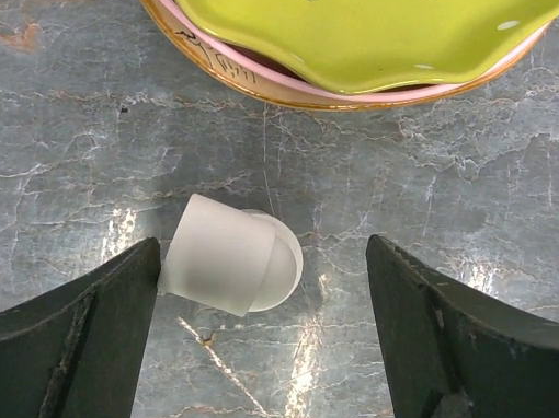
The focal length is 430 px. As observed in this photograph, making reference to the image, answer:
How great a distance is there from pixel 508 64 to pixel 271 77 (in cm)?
9.5

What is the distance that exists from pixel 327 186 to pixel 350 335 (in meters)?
0.069

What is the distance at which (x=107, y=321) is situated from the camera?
0.336 feet

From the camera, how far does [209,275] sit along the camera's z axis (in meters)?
0.142

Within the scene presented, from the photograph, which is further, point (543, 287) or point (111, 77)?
point (543, 287)

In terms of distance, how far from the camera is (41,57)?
0.172 meters

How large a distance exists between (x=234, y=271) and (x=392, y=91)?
8.5 cm

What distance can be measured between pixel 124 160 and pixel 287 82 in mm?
79

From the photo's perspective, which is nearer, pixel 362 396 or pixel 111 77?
pixel 111 77

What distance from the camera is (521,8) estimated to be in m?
0.163

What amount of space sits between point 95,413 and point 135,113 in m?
0.122

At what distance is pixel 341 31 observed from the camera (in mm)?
155

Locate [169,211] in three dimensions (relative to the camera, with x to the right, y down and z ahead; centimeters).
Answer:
(-4.7, 0.1, 18.3)

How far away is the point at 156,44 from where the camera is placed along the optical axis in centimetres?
17.9

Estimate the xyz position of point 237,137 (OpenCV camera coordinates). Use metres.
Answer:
(-0.018, -0.031, 0.186)

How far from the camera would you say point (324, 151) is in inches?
7.58

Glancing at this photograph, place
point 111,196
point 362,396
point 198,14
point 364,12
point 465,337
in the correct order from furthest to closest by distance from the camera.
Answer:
point 362,396, point 111,196, point 364,12, point 198,14, point 465,337

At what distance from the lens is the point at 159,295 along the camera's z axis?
0.603ft

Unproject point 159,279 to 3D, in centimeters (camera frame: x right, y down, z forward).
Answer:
(-4.1, 2.4, 14.6)

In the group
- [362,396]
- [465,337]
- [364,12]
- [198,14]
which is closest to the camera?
[465,337]

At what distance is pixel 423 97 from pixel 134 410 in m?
0.174

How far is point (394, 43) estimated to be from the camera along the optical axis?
0.156m

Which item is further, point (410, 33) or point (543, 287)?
point (543, 287)
